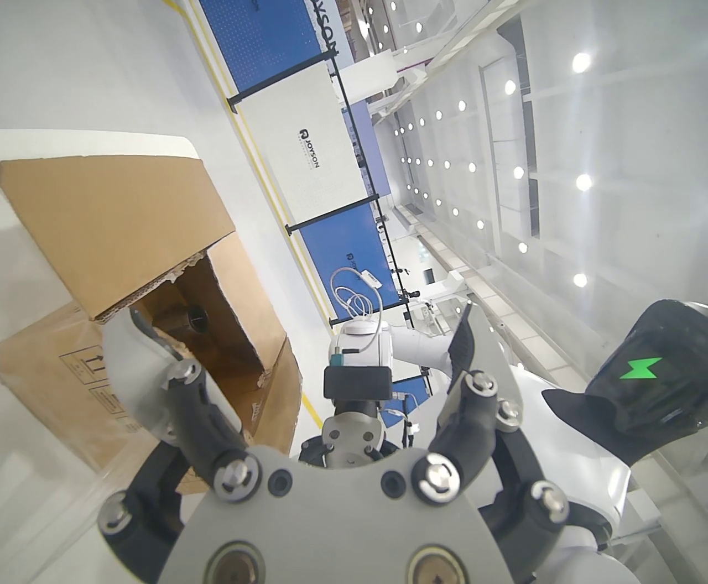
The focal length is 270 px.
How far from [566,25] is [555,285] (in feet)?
13.298

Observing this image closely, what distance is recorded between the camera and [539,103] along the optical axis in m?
3.957

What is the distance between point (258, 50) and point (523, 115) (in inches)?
176.29

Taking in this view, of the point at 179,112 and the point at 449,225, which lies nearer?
the point at 179,112

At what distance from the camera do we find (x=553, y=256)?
15.554 feet

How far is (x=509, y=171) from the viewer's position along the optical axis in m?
5.023

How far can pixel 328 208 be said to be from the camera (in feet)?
10.271

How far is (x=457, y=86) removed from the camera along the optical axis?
5.437 metres

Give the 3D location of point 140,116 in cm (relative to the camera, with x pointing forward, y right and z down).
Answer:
(139.2, -110.4, -100.8)

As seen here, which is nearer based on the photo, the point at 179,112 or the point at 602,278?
the point at 179,112

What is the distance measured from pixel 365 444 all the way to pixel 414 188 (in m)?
8.293

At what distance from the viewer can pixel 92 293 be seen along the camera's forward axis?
191 millimetres

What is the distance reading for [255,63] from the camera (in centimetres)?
248.9

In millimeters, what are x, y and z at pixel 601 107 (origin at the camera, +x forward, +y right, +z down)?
(3166, 3515, -2528)

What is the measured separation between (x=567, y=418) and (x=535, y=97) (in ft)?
18.707

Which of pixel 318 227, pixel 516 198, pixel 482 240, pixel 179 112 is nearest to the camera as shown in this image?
pixel 179 112

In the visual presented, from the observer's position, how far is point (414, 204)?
7759 mm
